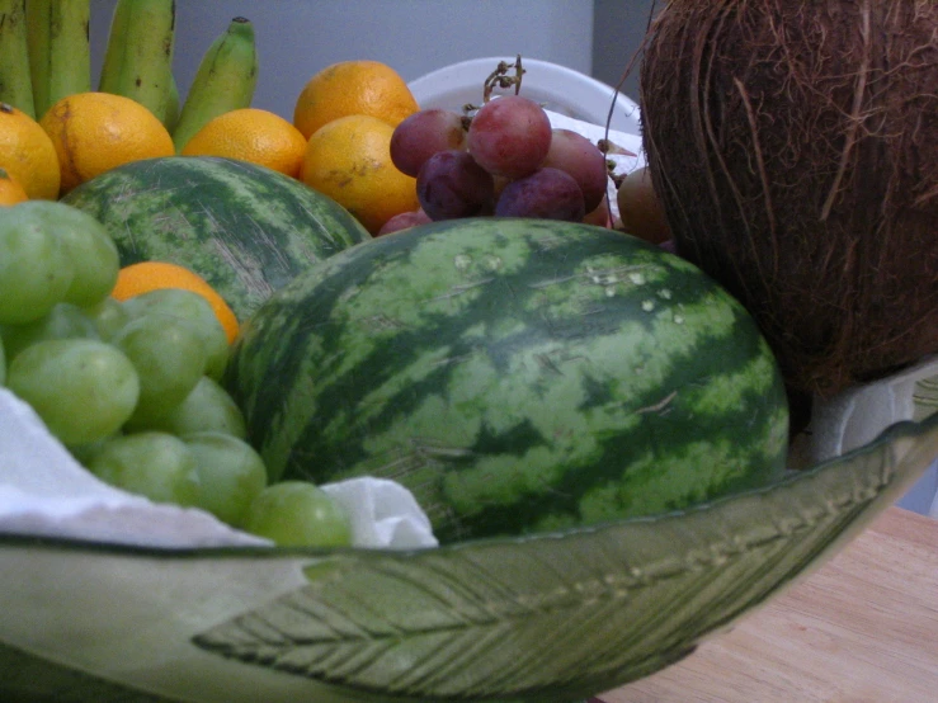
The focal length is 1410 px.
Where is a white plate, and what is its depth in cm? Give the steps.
Location: (533, 86)
Edges: (411, 81), (637, 107)
Size in pixels = √((637 - 411)² + (107 - 81)²) = 227 px
Actual size ≈ 15.5 cm
Distance = focal length × actual size / size in pixels = 1410 × 15.5 / 227 = 96.3 cm
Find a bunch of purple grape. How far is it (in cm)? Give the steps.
Location: (496, 164)
Edges: (392, 156), (606, 174)
Size in pixels = √((606 - 392)² + (174 - 156)²) = 215 px
Actual size ≈ 7.6 cm
Distance = focal length × actual size / size in pixels = 1410 × 7.6 / 215 = 49.8 cm
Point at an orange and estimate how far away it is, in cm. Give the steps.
Location: (102, 135)
Edges: (50, 136), (168, 132)
Size in pixels = √((168 - 50)² + (136 - 132)²) = 118 px
Actual size ≈ 5.0 cm
Distance = focal length × actual size / size in pixels = 1410 × 5.0 / 118 = 59.7 cm
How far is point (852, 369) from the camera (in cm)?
43.1
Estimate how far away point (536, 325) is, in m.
0.39
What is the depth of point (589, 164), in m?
0.51
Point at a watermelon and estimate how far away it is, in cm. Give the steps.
Location: (514, 377)
Edges: (232, 358), (785, 396)
Size in pixels = √((785 - 232)² + (396 - 358)²) = 554 px
Actual size ≈ 15.3 cm
Distance = focal length × actual size / size in pixels = 1410 × 15.3 / 554 = 38.9 cm
